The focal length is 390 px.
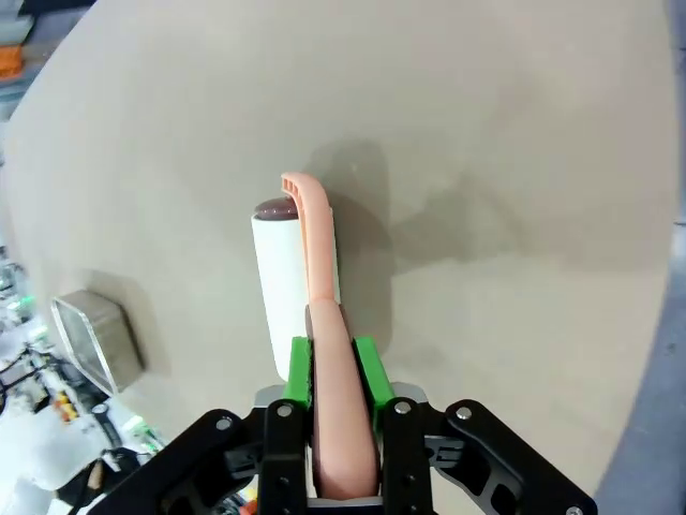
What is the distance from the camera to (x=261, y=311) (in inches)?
11.56

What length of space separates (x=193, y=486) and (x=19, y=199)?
93.0 cm

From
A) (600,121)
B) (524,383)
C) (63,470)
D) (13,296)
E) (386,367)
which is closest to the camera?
(600,121)

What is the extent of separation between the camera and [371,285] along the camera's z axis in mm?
232

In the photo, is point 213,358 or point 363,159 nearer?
point 363,159

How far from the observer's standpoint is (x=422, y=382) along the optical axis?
0.235 metres

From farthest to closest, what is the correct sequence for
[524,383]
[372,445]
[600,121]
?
[524,383] > [600,121] > [372,445]

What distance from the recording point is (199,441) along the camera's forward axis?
0.298 feet

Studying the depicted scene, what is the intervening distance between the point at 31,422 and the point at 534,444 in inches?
195.61

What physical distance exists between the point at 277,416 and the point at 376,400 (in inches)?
1.17

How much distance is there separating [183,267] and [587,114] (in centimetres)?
32.6

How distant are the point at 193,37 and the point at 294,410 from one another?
0.273 m

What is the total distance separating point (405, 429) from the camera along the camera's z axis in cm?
9.5

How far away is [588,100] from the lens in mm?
136

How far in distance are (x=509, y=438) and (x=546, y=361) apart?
11.7 centimetres

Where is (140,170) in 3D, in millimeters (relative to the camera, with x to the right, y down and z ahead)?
(-192, -89, 326)

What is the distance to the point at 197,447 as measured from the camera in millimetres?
88

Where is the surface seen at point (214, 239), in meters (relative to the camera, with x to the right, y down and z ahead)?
(-0.102, -0.019, 0.296)

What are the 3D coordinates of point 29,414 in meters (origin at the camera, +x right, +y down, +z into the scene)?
(-3.560, 1.704, 3.095)

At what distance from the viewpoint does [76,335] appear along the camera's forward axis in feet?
1.686

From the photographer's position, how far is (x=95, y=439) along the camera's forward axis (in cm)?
76.4

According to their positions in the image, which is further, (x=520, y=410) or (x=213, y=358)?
(x=213, y=358)

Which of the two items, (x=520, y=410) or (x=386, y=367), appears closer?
(x=520, y=410)
